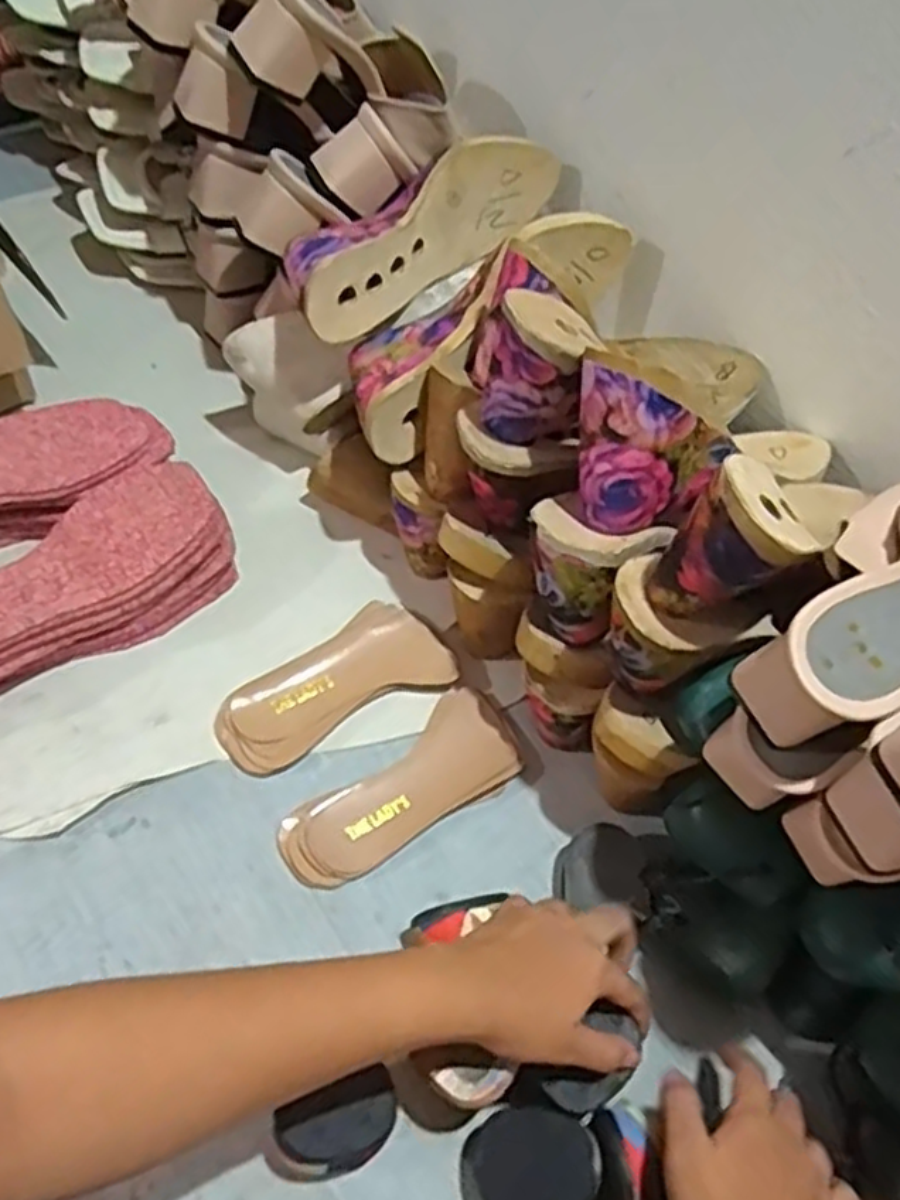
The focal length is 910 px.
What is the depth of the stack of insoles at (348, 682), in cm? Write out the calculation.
Edge pixels: (218, 742), (436, 632)
Actual size ≈ 17.1 cm
Apparent size = √((436 − 218)² + (742 − 632)²) = 244 px
Distance from the camera = focal length × actual size / apparent size = 910 × 17.1 / 244 = 63.8 cm
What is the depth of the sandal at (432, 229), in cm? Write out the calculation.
Edge pixels: (312, 330), (538, 145)
Actual size ≈ 21.4 cm
Apparent size = √((538 − 312)² + (330 − 145)²) = 292 px
Distance from the camera = focal length × actual size / apparent size = 910 × 21.4 / 292 = 66.7 cm
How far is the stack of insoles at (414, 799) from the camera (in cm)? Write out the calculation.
Edge pixels: (286, 864), (505, 718)
Actual size ≈ 17.6 cm
Apparent size = √((505 − 286)² + (864 − 718)²) = 263 px
Distance from the camera = focal length × actual size / apparent size = 910 × 17.6 / 263 = 60.9 cm
